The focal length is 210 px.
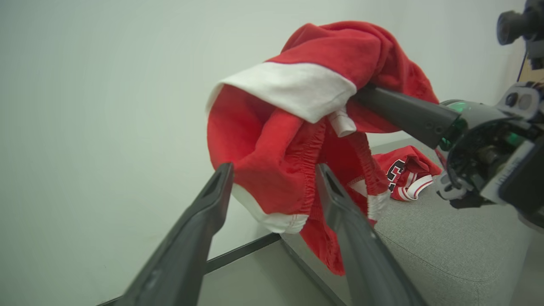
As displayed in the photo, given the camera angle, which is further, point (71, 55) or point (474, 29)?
point (474, 29)

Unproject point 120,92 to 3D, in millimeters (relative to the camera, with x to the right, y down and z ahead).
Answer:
(-319, -145, 421)

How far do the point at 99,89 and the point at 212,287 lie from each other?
23.89 inches

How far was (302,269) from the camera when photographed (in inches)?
28.03

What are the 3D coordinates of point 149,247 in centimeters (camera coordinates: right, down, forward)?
(-34.8, 24.1, 57.0)

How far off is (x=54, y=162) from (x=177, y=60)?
332 mm

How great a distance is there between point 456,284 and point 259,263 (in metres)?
0.55

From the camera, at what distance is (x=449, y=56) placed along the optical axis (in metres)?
1.05

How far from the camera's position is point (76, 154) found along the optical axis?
0.41 metres

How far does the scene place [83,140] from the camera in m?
0.41

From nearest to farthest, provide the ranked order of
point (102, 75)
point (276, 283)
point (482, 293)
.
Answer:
point (482, 293), point (102, 75), point (276, 283)

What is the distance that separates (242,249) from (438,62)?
1.30 m

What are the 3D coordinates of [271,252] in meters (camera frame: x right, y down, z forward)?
(-0.006, 0.340, 0.773)

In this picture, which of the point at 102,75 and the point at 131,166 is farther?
the point at 131,166

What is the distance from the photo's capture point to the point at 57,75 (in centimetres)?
35.7

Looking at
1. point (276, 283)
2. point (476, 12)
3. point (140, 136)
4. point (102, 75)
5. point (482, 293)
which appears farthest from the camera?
point (476, 12)

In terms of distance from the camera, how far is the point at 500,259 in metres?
0.35

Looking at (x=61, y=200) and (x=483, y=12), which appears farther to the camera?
(x=483, y=12)

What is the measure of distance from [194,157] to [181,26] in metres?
0.31

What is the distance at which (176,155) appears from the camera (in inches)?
20.80

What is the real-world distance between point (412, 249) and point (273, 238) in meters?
0.53

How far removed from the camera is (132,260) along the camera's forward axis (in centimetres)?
55.6

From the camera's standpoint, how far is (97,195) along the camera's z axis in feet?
1.51
